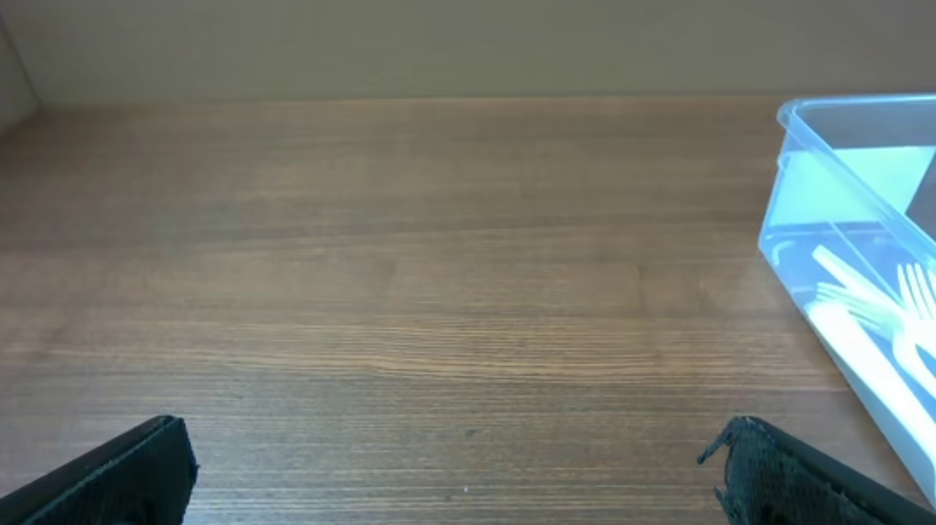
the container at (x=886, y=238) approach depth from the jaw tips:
160 millimeters
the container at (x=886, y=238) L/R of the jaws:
right
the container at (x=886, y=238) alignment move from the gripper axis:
right: 195 millimeters, down: 37 millimeters
